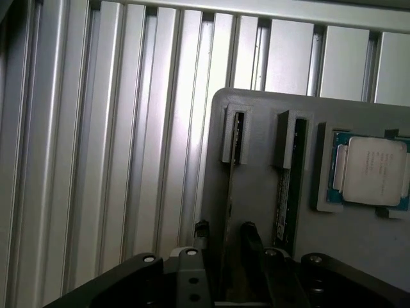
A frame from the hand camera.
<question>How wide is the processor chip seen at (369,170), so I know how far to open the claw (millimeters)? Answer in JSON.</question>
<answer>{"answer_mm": 39}</answer>
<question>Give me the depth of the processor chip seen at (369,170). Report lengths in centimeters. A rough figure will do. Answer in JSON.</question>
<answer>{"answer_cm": 16}</answer>
